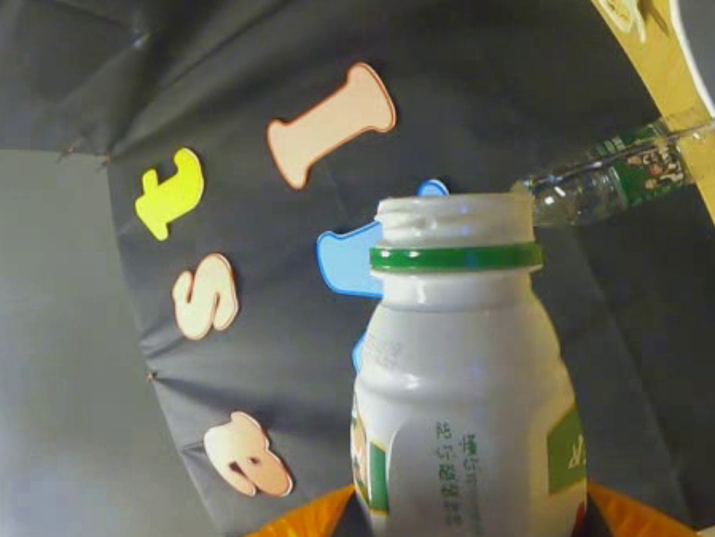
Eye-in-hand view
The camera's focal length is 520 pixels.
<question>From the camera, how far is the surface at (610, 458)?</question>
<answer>69.6 centimeters</answer>
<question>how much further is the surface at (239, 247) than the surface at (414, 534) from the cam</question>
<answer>100.6 centimeters</answer>
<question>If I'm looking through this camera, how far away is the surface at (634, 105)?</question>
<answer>68.0 centimeters</answer>
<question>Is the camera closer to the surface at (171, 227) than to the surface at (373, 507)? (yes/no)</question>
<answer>no</answer>
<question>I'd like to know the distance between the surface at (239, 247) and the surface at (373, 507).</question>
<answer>103.9 centimeters</answer>
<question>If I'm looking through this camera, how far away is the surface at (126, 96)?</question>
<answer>119.9 centimeters</answer>
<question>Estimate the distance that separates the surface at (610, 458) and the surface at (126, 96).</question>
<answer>140.5 centimeters</answer>
